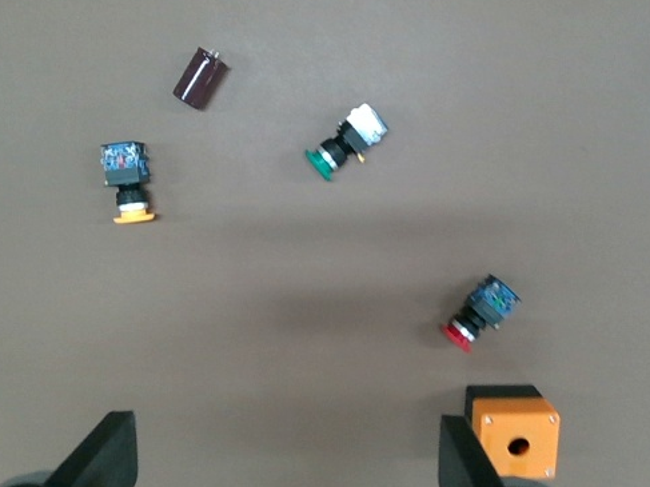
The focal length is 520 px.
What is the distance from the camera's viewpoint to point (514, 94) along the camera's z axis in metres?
0.504

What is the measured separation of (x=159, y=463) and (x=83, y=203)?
0.305 metres

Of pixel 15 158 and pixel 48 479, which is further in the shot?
pixel 15 158

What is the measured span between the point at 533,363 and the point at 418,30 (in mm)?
369

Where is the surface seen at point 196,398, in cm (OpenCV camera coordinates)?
(-14.2, 17.2, 57.4)

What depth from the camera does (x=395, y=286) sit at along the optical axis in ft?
1.786

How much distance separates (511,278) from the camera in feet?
1.775

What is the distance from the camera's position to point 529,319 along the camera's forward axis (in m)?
0.550

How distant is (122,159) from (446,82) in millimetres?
323

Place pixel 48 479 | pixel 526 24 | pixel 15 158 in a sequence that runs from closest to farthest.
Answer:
pixel 48 479 < pixel 526 24 < pixel 15 158

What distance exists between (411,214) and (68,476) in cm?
44.6

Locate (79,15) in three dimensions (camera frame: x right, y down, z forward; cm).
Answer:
(-23.8, -22.1, 49.5)

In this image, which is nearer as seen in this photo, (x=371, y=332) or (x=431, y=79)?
(x=431, y=79)

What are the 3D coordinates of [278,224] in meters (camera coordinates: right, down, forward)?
(-0.048, -0.019, 0.534)

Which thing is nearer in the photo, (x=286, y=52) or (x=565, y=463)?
(x=286, y=52)

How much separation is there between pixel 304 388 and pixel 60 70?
1.358 feet

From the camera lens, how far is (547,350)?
556 mm

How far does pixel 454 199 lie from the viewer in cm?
52.5

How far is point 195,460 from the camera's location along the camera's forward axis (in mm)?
589

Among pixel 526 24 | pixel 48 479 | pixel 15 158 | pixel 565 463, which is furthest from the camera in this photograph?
pixel 565 463

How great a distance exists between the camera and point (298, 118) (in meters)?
0.512

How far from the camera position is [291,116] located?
0.511m

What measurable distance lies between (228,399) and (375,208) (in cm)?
26.6
